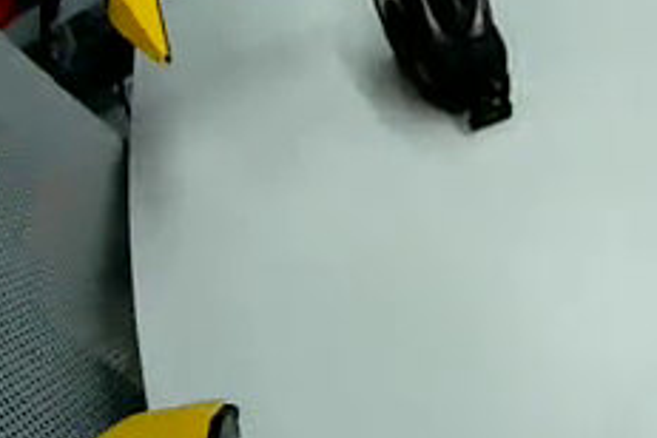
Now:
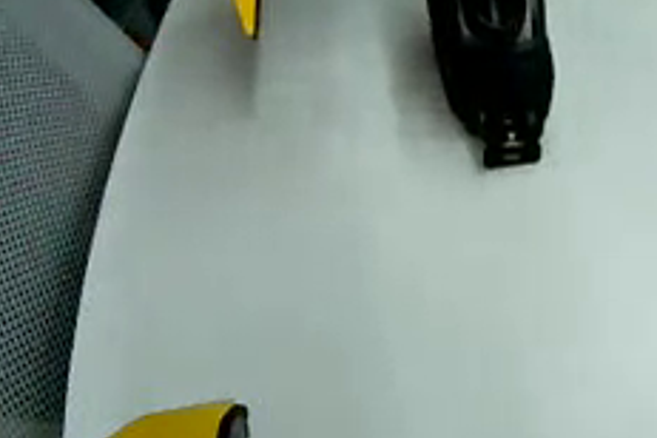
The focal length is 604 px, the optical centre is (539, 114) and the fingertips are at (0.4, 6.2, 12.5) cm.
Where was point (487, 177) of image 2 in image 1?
[473, 137]
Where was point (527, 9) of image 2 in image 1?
[477, 1]
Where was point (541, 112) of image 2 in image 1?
[503, 79]
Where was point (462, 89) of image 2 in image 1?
[435, 76]
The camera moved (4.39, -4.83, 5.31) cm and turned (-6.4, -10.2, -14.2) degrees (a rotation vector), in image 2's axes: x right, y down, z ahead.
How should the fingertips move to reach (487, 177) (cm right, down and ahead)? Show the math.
Match in image 1: (473, 137)
Lens distortion: small
Corrected for the turn = (473, 137) rotated by (6.4, 10.2, 14.2) degrees = (585, 66)
Shift in y = 66 - 177 = -111 px
Pixels from centre = 66 - 114 = -48 px
Depth = (focal length · move down - pixels from centre · move ahead) / shift = (604 · (-4.83) - (-48) · 5.31) / (-111) = (-2917.32 - (-254.88)) / (-111) = -2662.44 / (-111) = 24.0 cm
Right of the camera = (x - centre x) · depth / focal length = (487 - 539) · 24.0 / 604 = -2.1 cm
Down from the camera = (y - centre y) · depth / focal length = (177 - 114) · 24.0 / 604 = 2.5 cm
From the fingertips = (right, down, depth) - fingertips = (-2.1, 2.5, 24.0) - (0.4, 6.2, 12.5) = (-2.5, -3.7, 11.5) cm
Between the fingers? no
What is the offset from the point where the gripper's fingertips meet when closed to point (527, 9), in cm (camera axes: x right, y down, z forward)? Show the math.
Match in image 1: (477, 1)
Lens distortion: small
Corrected for the turn = (477, 1) rotated by (6.4, 10.2, 14.2) degrees = (623, -69)
Shift in x = 623 - 527 = 96 px
Pixels from centre = 623 - 539 = 84 px
Depth = (focal length · move right - pixels from centre · move ahead) / shift = (604 · 4.39 - 84 · 5.31) / 96 = (2651.56 - 446.04) / 96 = 2205.52 / 96 = 23.0 cm
Right of the camera = (x - centre x) · depth / focal length = (527 - 539) · 23.0 / 604 = -0.5 cm
Down from the camera = (y - centre y) · depth / focal length = (9 - 114) · 23.0 / 604 = -4.0 cm
From the fingertips = (right, down, depth) - fingertips = (-0.5, -4.0, 23.0) - (0.4, 6.2, 12.5) = (-0.9, -10.2, 10.5) cm
Between the fingers? no
